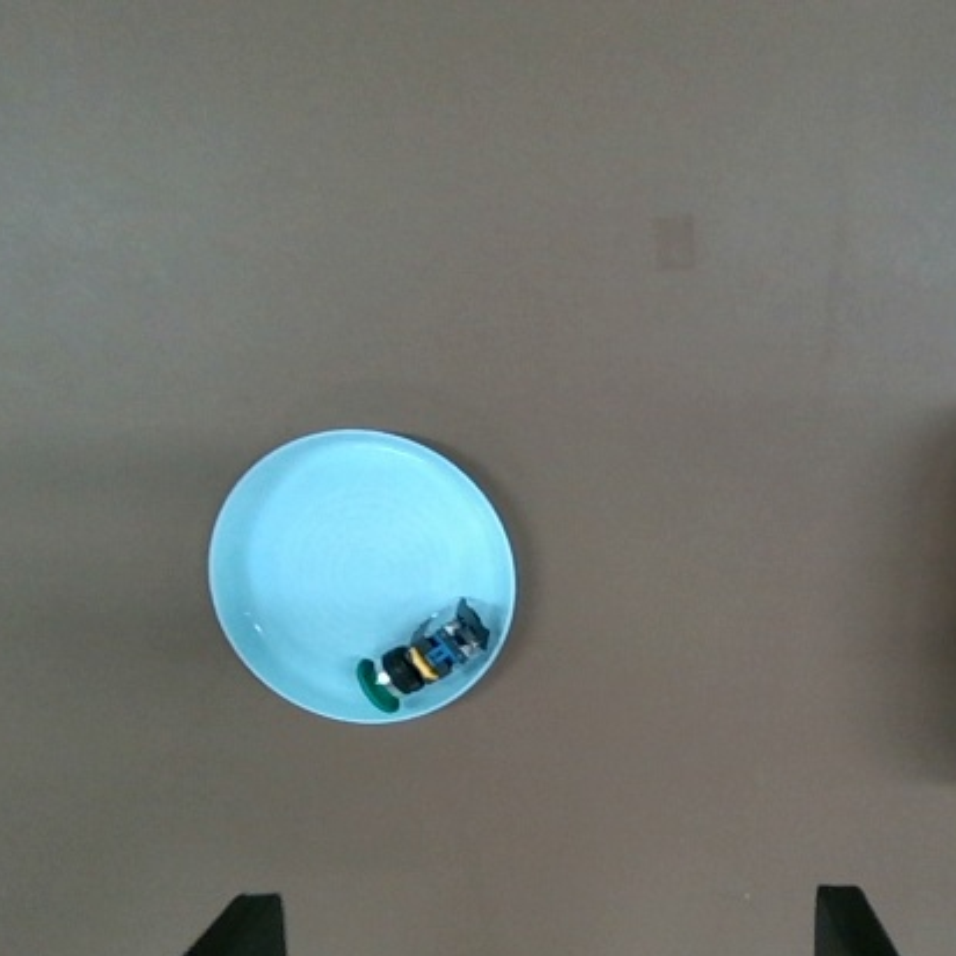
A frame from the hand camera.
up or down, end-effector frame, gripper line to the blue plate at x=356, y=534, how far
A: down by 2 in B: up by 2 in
B
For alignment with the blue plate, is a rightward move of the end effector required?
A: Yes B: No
B
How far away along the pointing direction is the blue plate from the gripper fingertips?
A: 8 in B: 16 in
B
